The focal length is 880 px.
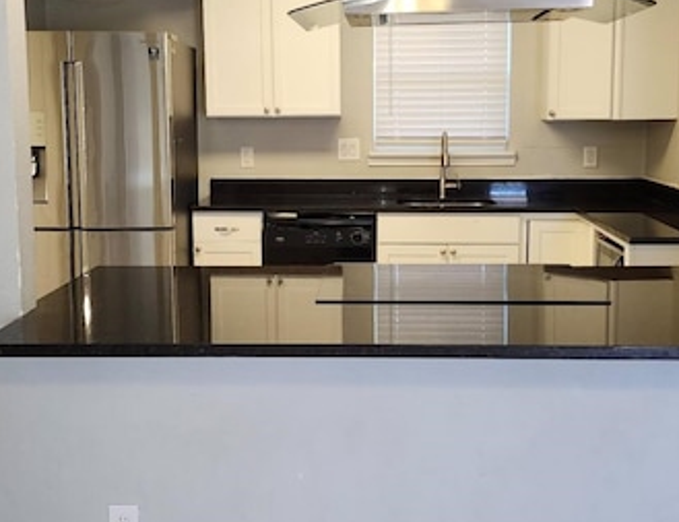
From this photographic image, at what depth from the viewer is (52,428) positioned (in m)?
2.12

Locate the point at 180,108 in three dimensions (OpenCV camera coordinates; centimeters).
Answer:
(-83, -79, 449)

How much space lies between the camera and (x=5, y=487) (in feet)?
7.04

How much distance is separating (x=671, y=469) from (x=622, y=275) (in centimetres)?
77

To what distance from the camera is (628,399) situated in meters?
2.07

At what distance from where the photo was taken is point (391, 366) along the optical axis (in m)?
2.07

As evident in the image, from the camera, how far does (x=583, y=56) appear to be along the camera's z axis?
4519 millimetres

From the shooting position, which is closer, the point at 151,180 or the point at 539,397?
the point at 539,397

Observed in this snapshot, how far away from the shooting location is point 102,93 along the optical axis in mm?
4093

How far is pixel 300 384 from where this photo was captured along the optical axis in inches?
82.0

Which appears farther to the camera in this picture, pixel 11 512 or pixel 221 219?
pixel 221 219

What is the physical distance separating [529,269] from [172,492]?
136 centimetres

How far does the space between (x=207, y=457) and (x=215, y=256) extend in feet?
8.28

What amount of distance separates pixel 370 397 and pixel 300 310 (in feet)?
1.07

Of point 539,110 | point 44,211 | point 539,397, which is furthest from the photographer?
point 539,110

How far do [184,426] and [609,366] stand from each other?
3.31ft

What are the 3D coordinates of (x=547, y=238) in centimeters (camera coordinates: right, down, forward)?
(105, -12, 443)

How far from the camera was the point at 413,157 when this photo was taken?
5.07m

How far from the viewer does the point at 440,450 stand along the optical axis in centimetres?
211

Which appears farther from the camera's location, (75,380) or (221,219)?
(221,219)

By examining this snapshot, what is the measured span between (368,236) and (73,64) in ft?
5.47

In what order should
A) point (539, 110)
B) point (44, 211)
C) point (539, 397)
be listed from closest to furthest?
point (539, 397), point (44, 211), point (539, 110)

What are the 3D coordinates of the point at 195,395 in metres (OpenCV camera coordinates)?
(-0.34, 0.32, 2.10)
